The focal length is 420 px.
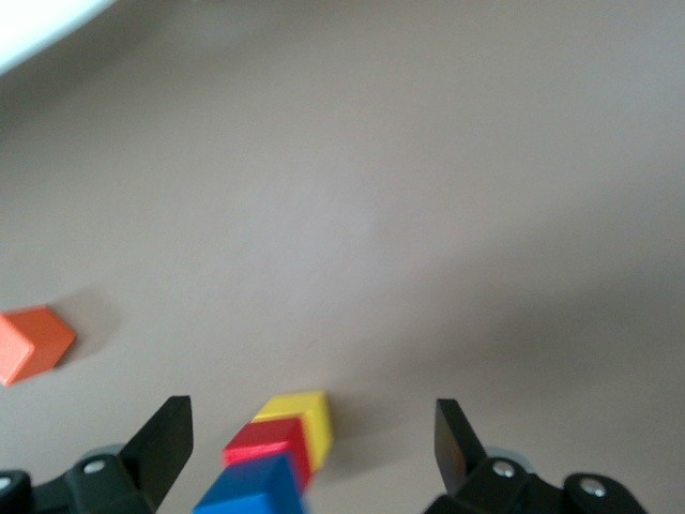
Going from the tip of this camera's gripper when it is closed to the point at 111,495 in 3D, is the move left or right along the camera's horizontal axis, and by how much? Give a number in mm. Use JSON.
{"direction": "left", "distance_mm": 44}

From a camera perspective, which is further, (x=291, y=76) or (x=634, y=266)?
(x=291, y=76)

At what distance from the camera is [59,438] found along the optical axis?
426 millimetres

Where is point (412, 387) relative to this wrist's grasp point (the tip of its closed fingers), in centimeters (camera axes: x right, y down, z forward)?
(7.0, 5.4, 20.2)

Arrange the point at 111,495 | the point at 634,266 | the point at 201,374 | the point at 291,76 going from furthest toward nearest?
the point at 201,374 → the point at 291,76 → the point at 634,266 → the point at 111,495

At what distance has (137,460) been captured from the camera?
0.369 feet

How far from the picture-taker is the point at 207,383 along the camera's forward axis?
39.6 centimetres

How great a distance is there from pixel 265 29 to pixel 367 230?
0.672 feet

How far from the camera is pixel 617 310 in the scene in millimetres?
336

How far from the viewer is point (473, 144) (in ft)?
1.14

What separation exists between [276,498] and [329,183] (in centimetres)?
24.5

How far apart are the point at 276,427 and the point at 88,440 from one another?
0.806ft

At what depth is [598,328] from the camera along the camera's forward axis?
0.34 meters

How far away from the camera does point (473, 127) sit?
1.143ft

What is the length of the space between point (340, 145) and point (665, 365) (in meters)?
0.33

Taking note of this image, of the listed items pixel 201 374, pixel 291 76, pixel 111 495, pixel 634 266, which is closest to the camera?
pixel 111 495

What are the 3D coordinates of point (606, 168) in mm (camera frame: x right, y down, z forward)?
(212, -73, 333)

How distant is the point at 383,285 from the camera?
1.201 ft

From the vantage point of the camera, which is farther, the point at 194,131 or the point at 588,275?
the point at 194,131

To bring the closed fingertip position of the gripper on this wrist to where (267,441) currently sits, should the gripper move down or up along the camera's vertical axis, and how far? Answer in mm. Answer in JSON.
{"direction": "down", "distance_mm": 68}

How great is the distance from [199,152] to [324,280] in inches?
6.62

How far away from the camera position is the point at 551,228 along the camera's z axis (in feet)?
1.12

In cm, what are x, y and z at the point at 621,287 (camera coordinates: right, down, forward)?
(22.5, 2.4, 33.5)

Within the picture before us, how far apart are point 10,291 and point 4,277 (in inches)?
0.61

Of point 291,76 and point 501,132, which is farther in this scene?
point 291,76

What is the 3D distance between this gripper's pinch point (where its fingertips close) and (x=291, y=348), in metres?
0.22

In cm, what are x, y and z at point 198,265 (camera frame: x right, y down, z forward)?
(-13.9, 0.6, 39.2)
